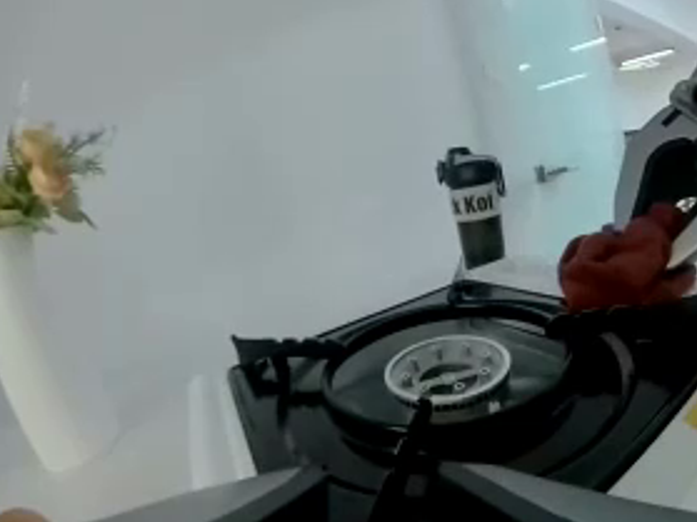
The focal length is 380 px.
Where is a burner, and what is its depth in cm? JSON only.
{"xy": [450, 370], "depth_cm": 20.6}
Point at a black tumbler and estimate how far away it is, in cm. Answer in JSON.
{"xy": [470, 203], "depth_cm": 57.8}
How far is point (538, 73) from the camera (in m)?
1.486
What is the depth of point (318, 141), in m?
1.071
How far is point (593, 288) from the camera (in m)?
0.209
